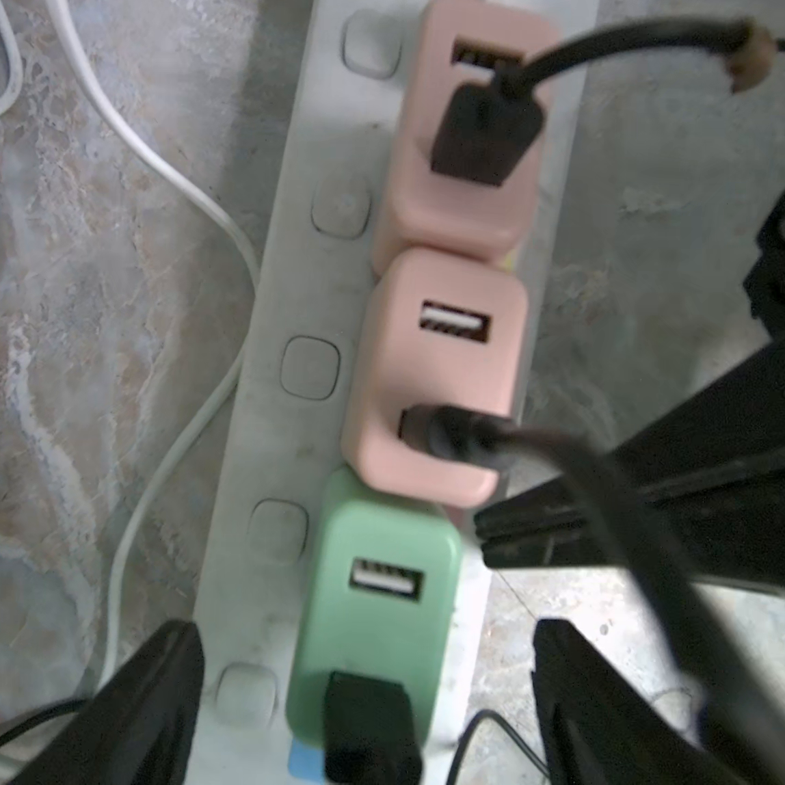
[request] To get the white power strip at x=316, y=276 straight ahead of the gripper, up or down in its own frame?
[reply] up
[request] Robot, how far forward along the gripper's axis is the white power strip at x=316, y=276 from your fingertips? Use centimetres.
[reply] 6.0 cm
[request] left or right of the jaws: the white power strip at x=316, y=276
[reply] left
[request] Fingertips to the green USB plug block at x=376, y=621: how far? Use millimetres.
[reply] 21 mm
